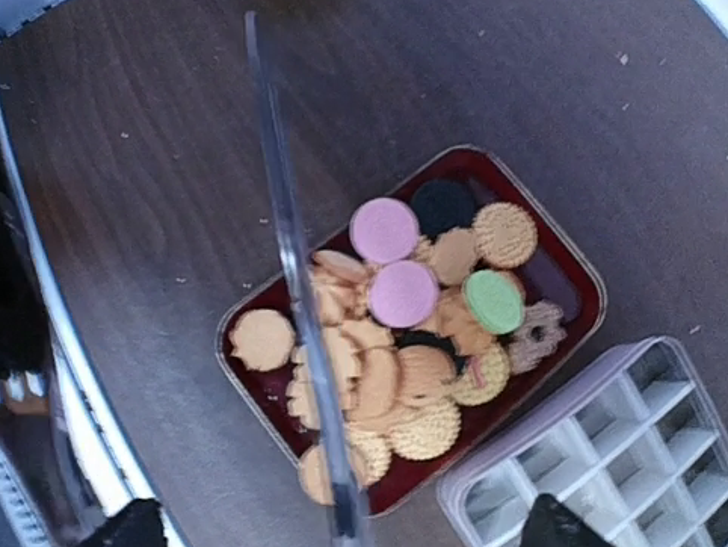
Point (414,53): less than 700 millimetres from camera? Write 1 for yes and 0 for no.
1
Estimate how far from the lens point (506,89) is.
From the viewpoint of this photo, point (506,89) is 397 millimetres away.
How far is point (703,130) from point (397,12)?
The actual distance between point (703,130) and point (397,12) is close to 307 millimetres.
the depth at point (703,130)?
The camera depth at point (703,130) is 400 millimetres.
